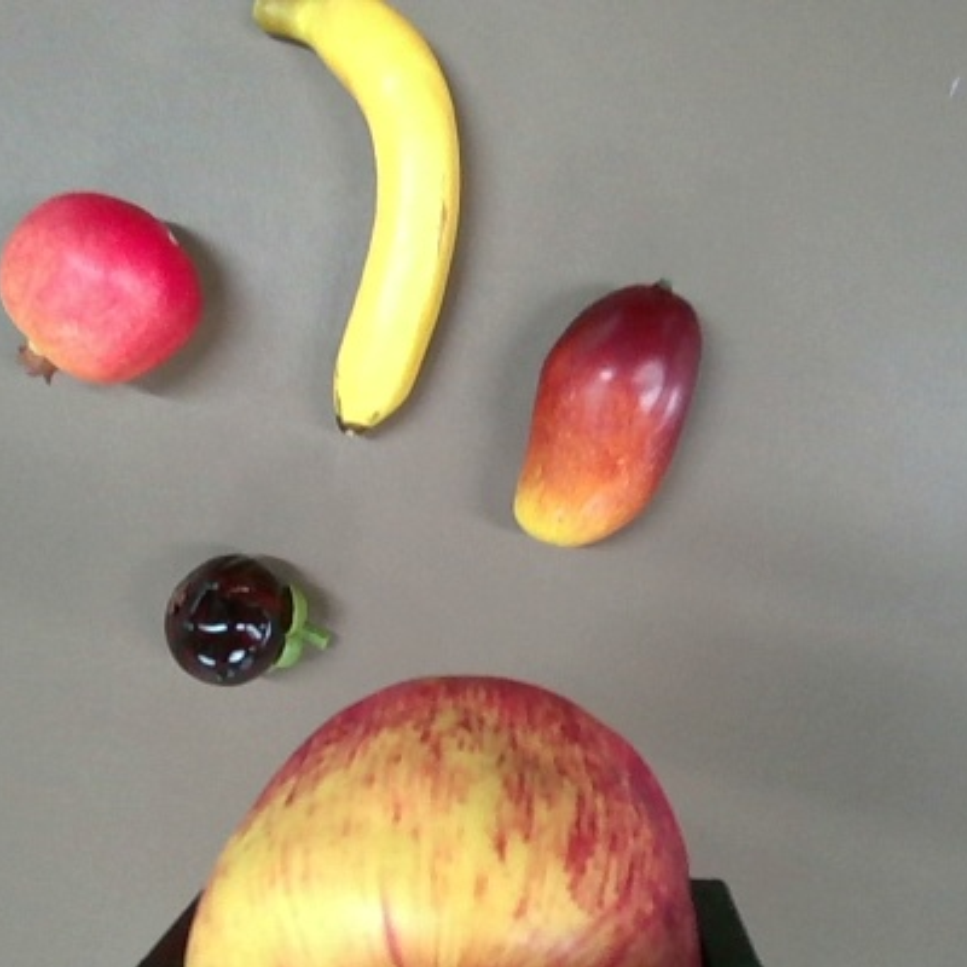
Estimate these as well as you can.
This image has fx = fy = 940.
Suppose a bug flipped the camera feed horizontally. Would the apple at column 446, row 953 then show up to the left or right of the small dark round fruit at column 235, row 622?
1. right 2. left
2
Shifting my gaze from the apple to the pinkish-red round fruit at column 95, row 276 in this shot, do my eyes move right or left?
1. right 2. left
2
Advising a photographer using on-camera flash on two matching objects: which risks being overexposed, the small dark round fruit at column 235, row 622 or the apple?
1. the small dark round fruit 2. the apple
2
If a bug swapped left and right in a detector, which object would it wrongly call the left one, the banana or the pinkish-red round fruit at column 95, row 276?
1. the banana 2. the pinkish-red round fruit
1
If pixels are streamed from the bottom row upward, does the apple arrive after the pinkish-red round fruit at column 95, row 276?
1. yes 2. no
2
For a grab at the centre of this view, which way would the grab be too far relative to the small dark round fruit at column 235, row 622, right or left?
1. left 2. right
2
